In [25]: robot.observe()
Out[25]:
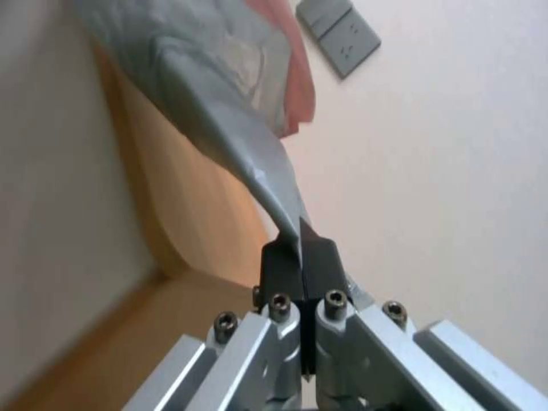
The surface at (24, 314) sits twenty-one centimetres from the camera.
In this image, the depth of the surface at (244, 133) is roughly twelve centimetres.
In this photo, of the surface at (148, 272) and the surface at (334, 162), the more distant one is the surface at (334, 162).
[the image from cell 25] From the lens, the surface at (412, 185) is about forty-seven centimetres away.
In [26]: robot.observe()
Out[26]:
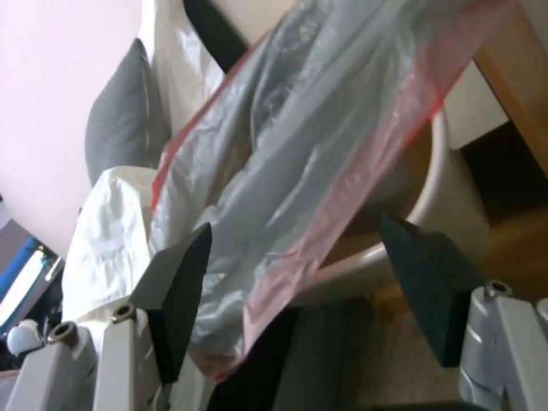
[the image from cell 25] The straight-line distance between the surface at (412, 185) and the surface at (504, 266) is sixteen centimetres.
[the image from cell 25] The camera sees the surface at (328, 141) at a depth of fifty-three centimetres.
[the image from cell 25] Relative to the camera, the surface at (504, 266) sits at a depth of forty-one centimetres.
